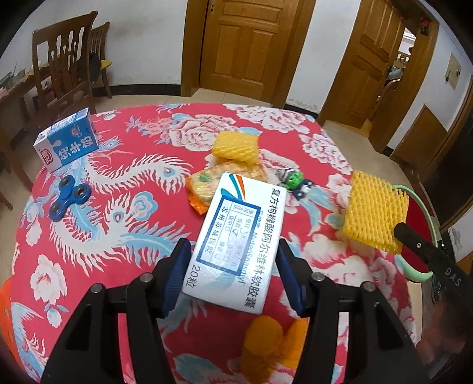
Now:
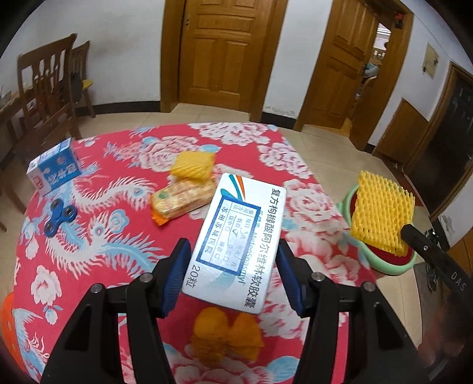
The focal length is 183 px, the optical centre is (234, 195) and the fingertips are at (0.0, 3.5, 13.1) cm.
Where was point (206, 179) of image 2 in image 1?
[253, 163]
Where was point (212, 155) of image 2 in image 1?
[256, 138]
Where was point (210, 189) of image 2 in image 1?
[258, 175]
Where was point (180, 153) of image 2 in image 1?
[218, 133]
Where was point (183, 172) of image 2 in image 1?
[227, 153]
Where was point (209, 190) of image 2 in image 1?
[257, 176]
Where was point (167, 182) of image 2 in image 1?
[205, 163]
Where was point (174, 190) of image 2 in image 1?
[218, 172]
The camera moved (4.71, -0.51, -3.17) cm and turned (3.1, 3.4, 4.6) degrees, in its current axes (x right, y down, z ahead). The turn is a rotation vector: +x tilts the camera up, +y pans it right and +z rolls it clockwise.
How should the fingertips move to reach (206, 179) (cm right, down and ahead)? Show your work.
Same point in image 1: (253, 163)
Lens distortion: small
Without the rotation = (253, 163) rotated by (-3.1, -3.4, -4.6) degrees = (240, 172)
Parallax in x = 240 - 206 = 34 px
Pixels from centre = 240 - 234 = 6 px
Depth = (focal length * move right - pixels from centre * move ahead) / parallax = (183 * 4.71 - 6 * (-3.17)) / 34 = (861.93 - (-19.02)) / 34 = 880.95 / 34 = 25.9 cm
Right of the camera = (x - centre x) * depth / focal length = (206 - 234) * 25.9 / 183 = -4.0 cm
Down from the camera = (y - centre y) * depth / focal length = (179 - 195) * 25.9 / 183 = -2.3 cm
Offset = (right, down, depth) - fingertips = (-4.0, -2.3, 25.9) - (0.0, 3.5, 13.1) = (-4.0, -5.8, 12.8) cm
If I closed now, would that point be between the fingertips? no
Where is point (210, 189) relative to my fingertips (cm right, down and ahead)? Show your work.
Same point in image 1: (258, 175)
Lens distortion: small
Without the rotation = (258, 175) rotated by (-3.1, -3.4, -4.6) degrees = (246, 184)
Parallax in x = 246 - 210 = 36 px
Pixels from centre = 246 - 234 = 12 px
Depth = (focal length * move right - pixels from centre * move ahead) / parallax = (183 * 4.71 - 12 * (-3.17)) / 36 = (861.93 - (-38.04)) / 36 = 899.97 / 36 = 25.0 cm
Right of the camera = (x - centre x) * depth / focal length = (210 - 234) * 25.0 / 183 = -3.3 cm
Down from the camera = (y - centre y) * depth / focal length = (189 - 195) * 25.0 / 183 = -0.8 cm
Offset = (right, down, depth) - fingertips = (-3.3, -0.8, 25.0) - (0.0, 3.5, 13.1) = (-3.3, -4.3, 11.9) cm
If I closed now, would that point be between the fingertips? no
